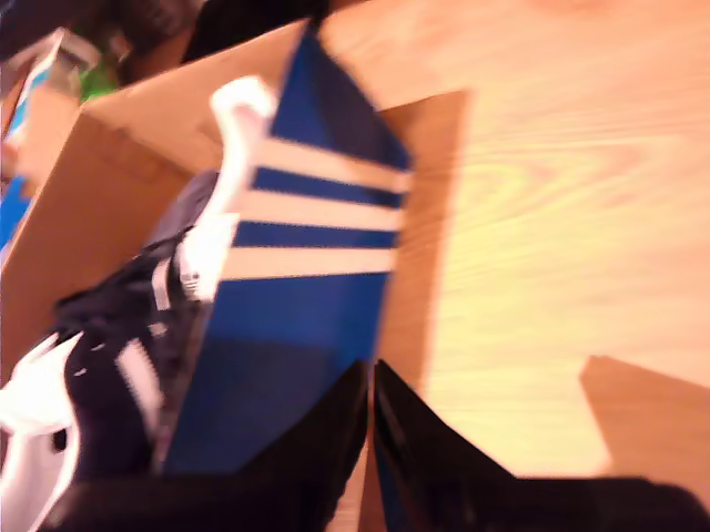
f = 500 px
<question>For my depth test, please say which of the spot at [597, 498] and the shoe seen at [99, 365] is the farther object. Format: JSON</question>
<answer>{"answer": "shoe seen at [99, 365]"}</answer>
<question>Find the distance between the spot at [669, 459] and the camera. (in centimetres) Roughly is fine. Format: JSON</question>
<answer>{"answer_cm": 18}</answer>
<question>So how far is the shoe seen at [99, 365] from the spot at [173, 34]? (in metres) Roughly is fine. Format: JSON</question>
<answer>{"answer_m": 0.50}</answer>
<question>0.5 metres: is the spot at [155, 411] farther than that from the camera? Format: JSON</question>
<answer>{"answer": false}</answer>
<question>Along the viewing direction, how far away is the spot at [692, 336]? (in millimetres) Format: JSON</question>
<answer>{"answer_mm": 195}</answer>
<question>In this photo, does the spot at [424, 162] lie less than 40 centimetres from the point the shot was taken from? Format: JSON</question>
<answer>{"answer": true}</answer>
